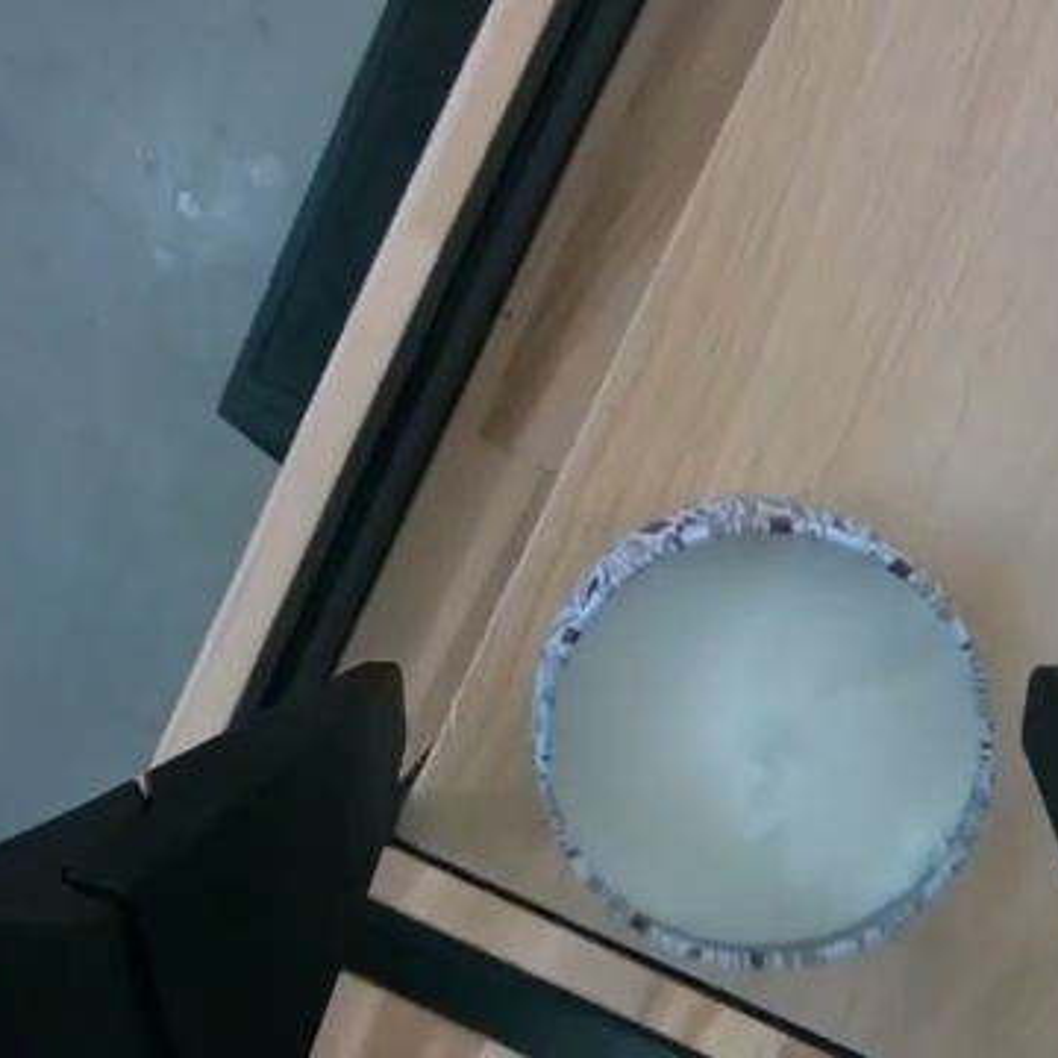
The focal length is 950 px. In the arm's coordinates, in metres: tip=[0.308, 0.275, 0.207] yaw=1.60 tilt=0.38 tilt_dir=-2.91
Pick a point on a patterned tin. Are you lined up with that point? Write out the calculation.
Patterned tin: pixel (759, 730)
Where the gripper would land: (720, 676)
Error right in the image ≈ 0.006 m
Error up in the image ≈ -0.007 m
Image right, in the arm's axes = (cos(yaw), sin(yaw)) = (cos(1.60), sin(1.60)) = (-0.029, 1.000)
Image up, in the arm's axes = (-sin(yaw), cos(yaw)) = (-1.000, -0.029)
Move = error right · image right + error up · image up = 0.006 · (-0.029, 1.000) + (-0.007) · (-1.000, -0.029) = (0.007, 0.006) m
Goal = tip + move = (0.308, 0.275) + (0.007, 0.006) = (0.315, 0.281) m
Length of the move = √(0.007² + 0.006²) = 0.009 m
Lined up (within 0.02 m)? 0.009 < 0.02, so yes
